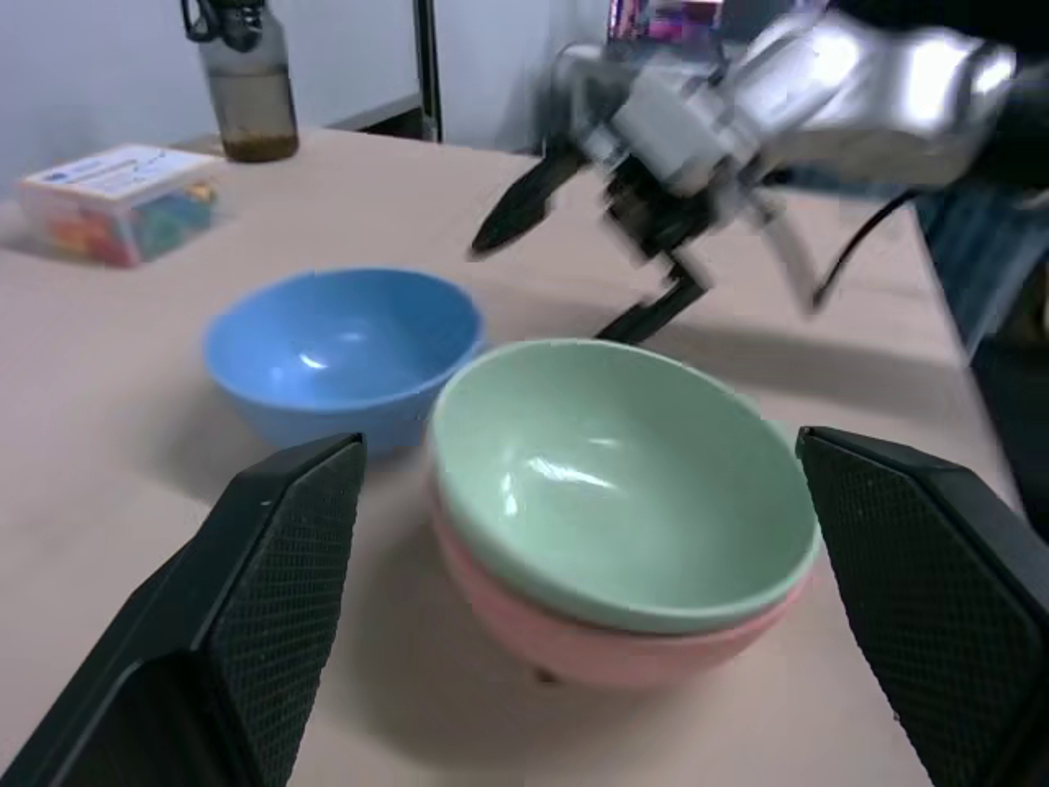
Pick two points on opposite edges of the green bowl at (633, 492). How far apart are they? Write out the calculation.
True size ≈ 13.5 cm
Edge pixels: (434, 415), (812, 563)
Size in the image = √((812 − 434)² + (563 − 415)²) = 406 px
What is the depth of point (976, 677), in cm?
6.3
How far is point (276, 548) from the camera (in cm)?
6.8
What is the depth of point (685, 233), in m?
0.31
